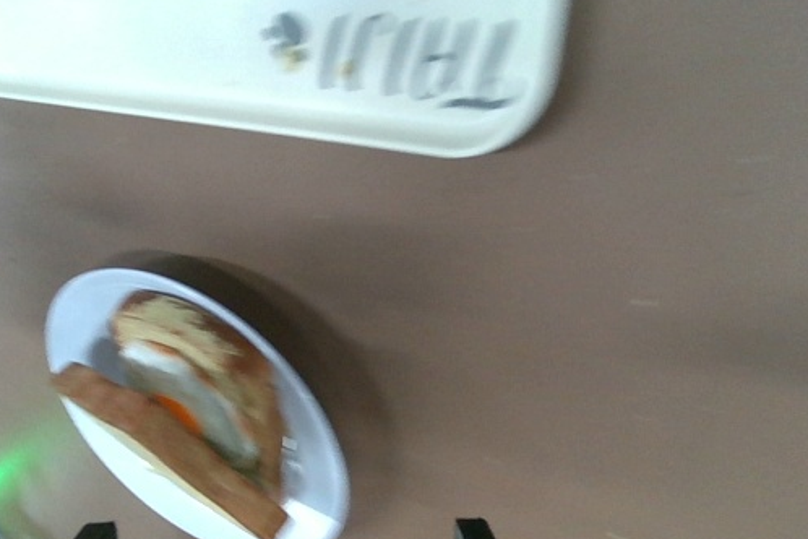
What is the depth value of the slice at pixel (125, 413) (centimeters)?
I'd estimate 32.6 cm.
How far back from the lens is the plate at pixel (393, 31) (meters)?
Roughly 0.237 m from the viewpoint.
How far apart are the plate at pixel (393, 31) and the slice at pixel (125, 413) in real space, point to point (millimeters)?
Around 224 mm, point to point.
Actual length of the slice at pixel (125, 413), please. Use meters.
It's about 0.146 m long.
